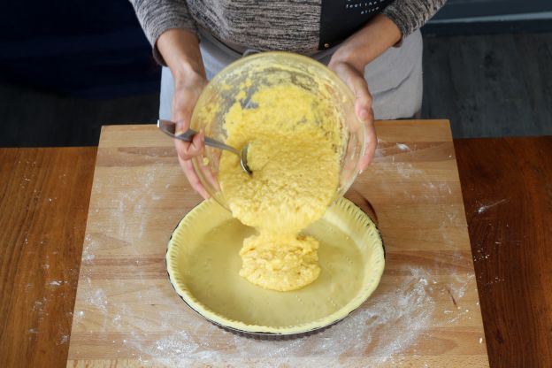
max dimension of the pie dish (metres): 0.26
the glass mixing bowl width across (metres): 0.19
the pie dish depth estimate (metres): 1.24
